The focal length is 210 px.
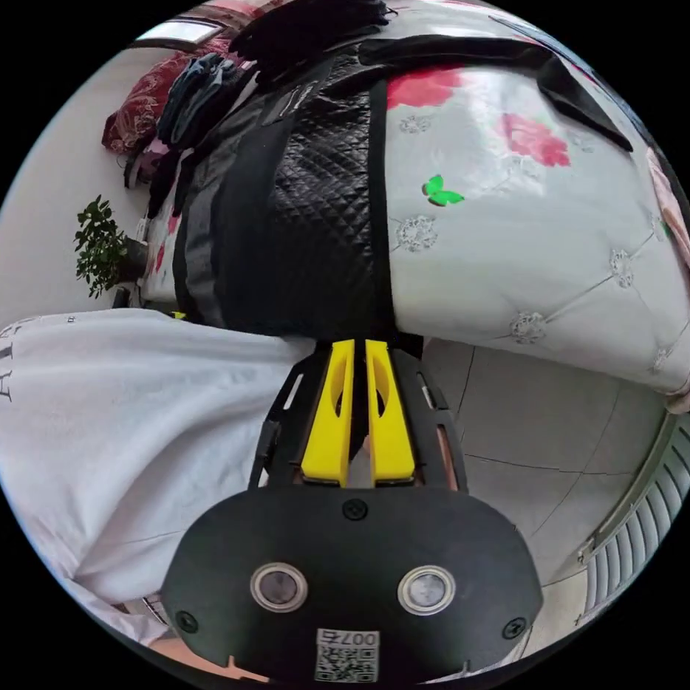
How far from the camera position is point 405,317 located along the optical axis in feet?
0.709

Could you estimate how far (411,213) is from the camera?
180 mm

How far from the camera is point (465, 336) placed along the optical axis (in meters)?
0.202

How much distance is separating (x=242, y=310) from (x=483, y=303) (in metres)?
0.338

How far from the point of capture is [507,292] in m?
0.151

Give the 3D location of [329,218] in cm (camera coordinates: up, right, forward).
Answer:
(14.4, -1.8, 21.0)

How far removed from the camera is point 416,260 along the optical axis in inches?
7.30

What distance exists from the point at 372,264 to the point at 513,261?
0.139 m

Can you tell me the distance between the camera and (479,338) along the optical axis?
7.63 inches

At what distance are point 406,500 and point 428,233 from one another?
0.689ft

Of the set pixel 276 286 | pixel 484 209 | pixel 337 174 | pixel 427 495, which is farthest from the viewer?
pixel 276 286

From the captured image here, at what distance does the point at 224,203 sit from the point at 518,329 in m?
0.497

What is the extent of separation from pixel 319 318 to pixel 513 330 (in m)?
0.215

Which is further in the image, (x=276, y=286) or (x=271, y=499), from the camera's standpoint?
(x=276, y=286)

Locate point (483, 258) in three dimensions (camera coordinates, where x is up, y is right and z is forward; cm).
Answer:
(8.0, 12.7, 15.5)

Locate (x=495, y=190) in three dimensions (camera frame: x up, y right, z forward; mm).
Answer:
(152, 146, 135)

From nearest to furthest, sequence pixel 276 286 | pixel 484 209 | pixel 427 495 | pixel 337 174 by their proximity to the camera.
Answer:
pixel 427 495 < pixel 484 209 < pixel 337 174 < pixel 276 286

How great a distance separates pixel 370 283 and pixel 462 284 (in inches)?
3.62

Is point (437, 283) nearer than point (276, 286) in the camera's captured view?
Yes

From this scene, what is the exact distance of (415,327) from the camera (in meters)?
0.222

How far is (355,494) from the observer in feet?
0.153

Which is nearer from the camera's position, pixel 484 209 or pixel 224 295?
pixel 484 209

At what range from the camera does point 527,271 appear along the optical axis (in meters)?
0.136
